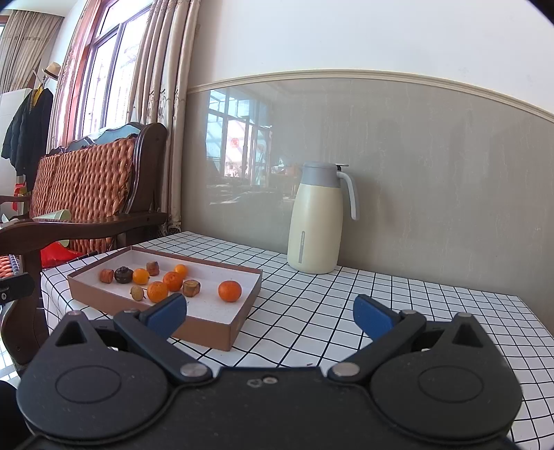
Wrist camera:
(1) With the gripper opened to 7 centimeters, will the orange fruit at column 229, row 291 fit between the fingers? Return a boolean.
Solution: True
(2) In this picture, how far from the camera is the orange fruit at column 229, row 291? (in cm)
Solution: 45.1 centimeters.
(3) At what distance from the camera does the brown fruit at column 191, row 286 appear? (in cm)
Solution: 45.6 centimeters.
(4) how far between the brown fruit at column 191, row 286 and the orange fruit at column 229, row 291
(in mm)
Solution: 74 millimeters.
